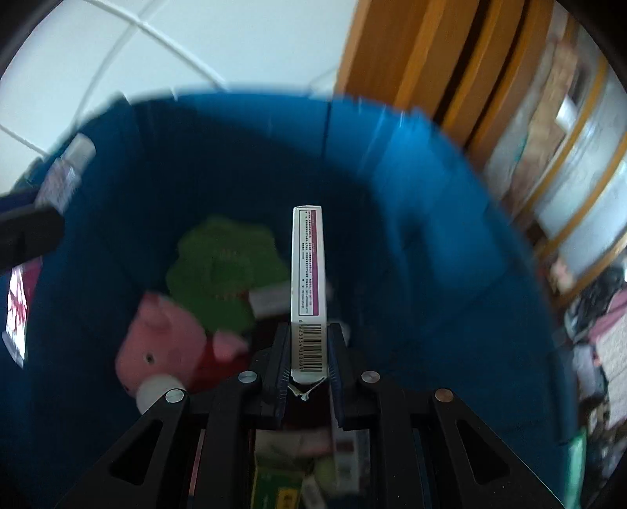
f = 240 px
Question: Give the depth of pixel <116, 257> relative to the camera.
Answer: 23.2cm.

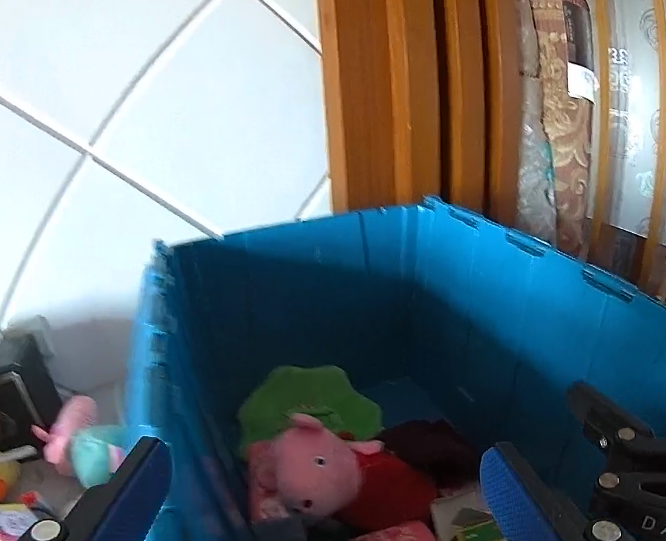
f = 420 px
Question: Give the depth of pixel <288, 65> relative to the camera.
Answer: 69.1cm.

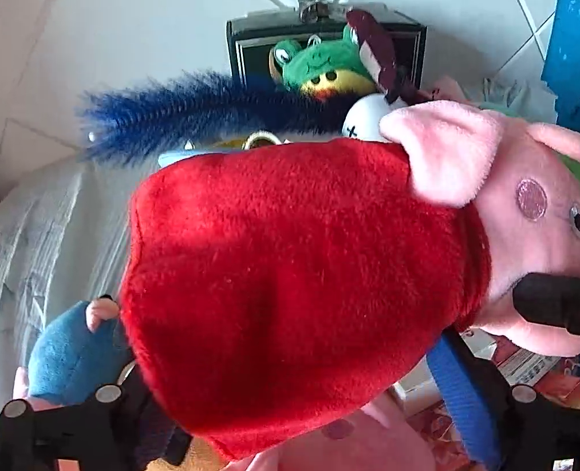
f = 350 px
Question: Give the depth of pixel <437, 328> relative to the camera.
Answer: 9.9cm.

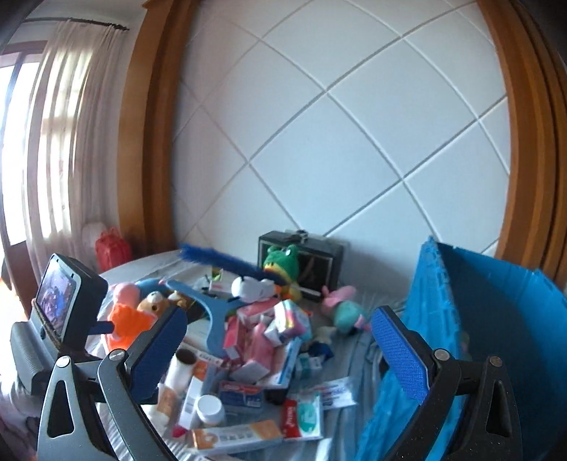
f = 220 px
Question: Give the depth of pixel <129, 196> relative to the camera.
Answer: 91.0cm.

